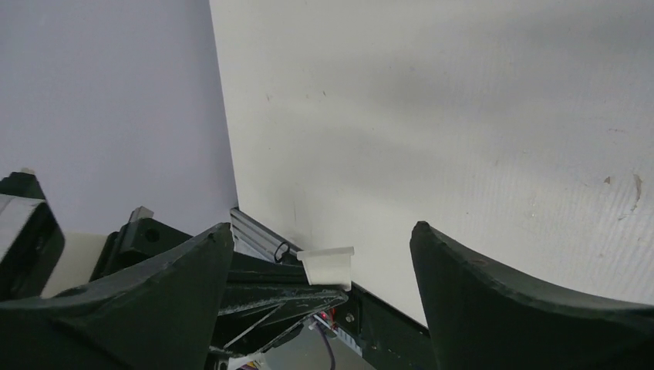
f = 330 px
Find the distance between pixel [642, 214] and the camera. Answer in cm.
It's about 23.1 cm away.
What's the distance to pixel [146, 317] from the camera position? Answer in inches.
The camera is 2.9 in from pixel [146, 317].
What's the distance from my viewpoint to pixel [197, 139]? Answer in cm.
The depth is 67.2 cm.
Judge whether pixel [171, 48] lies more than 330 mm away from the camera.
Yes
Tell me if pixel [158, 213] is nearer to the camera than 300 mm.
No
